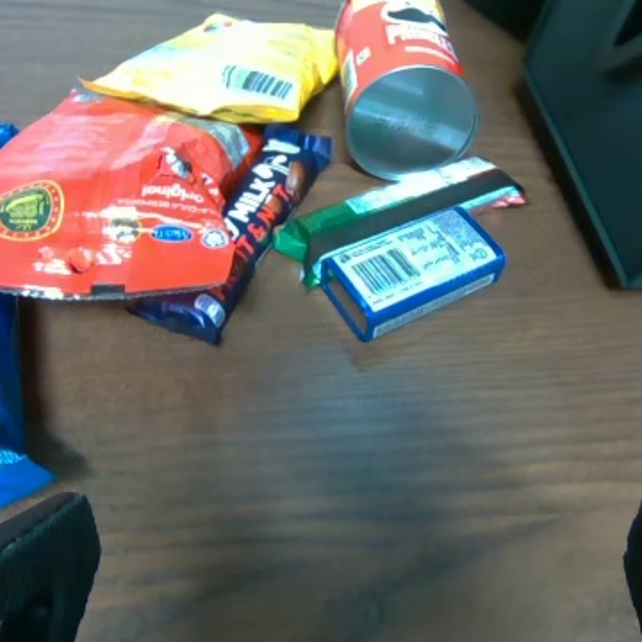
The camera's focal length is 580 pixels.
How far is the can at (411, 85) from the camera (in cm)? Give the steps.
True size ≈ 5.8 cm
Endpoints: (345, 92), (464, 80)
Apparent size = √((464 - 345)² + (92 - 80)²) = 120 px
Depth = focal length · true size / apparent size = 580 · 5.8 / 120 = 28.0 cm
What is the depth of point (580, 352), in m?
0.263
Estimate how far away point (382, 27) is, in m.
0.292
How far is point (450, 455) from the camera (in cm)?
22.6
